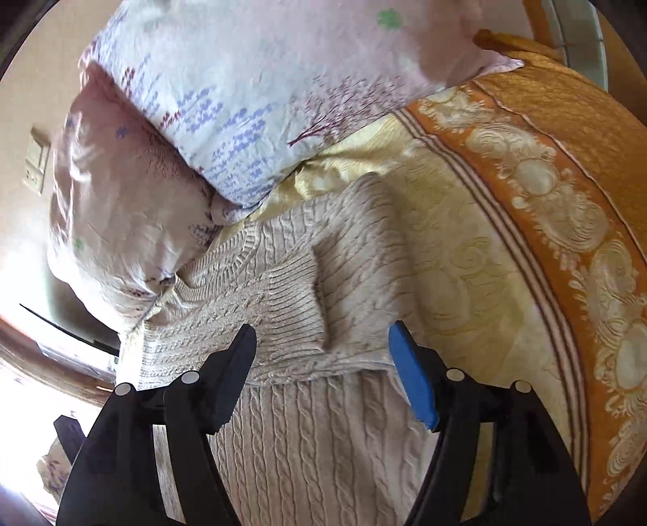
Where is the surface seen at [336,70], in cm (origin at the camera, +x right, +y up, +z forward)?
(1.3, 18.1, 18.4)

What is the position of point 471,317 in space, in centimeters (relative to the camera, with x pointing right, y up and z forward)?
(8.9, -3.3, 12.9)

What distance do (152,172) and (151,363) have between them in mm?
296

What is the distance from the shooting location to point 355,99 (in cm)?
21.4

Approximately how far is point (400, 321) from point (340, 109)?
0.221 m

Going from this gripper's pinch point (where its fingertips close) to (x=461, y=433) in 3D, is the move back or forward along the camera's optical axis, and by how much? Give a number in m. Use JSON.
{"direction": "back", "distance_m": 0.082}

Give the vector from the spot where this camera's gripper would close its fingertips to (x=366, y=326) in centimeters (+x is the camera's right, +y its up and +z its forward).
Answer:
(2.6, -0.2, 1.9)

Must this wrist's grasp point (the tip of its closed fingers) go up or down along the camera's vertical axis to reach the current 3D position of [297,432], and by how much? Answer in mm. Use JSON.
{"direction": "down", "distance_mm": 87}

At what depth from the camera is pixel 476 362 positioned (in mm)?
115

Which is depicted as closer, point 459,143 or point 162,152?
point 459,143

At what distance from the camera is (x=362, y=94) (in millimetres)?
209

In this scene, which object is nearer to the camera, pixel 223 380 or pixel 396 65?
pixel 223 380

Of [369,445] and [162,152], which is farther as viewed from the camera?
[162,152]

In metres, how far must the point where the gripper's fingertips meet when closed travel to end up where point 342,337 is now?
0.032

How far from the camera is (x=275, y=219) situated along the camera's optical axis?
277 millimetres

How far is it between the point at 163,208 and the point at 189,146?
0.107 meters

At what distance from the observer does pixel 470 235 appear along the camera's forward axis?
0.492ft

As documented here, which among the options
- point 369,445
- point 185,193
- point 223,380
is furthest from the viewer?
point 185,193

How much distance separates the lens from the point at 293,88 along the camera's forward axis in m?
0.199

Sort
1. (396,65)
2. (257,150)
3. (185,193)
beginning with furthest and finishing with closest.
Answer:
(185,193) → (257,150) → (396,65)

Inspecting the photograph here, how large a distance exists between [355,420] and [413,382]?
80mm

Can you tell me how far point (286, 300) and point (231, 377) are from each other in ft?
0.388

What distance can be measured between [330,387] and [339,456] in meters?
0.051

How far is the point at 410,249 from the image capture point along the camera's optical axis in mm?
176

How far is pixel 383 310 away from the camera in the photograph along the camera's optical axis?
0.145 metres

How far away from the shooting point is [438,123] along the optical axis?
0.206 m

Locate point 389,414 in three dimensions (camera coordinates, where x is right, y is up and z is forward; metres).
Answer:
(0.040, -0.091, 0.127)
